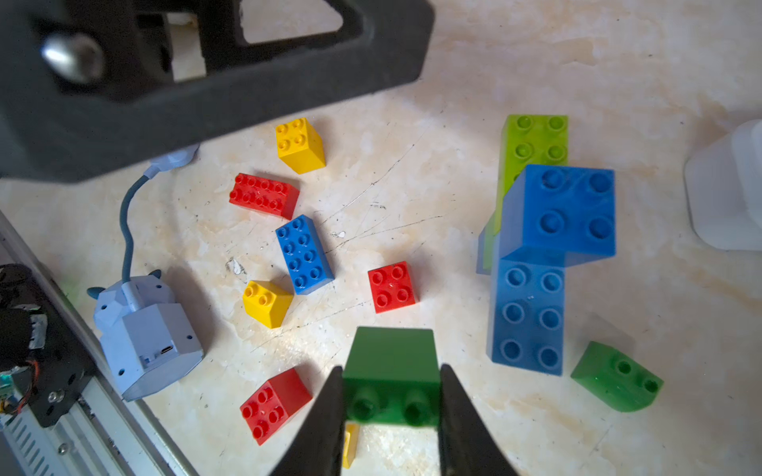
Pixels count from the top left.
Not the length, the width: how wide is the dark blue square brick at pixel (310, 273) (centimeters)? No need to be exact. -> That'd be about 4 centimeters.
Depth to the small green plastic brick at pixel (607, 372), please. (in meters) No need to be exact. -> Roughly 0.18 meters from the viewpoint.
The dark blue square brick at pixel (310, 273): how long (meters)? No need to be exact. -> I'd guess 0.06 meters.
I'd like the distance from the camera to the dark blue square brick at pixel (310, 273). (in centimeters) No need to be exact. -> 24 centimeters or so.
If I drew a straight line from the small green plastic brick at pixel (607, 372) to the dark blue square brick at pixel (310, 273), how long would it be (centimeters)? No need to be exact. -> They're about 23 centimeters apart.
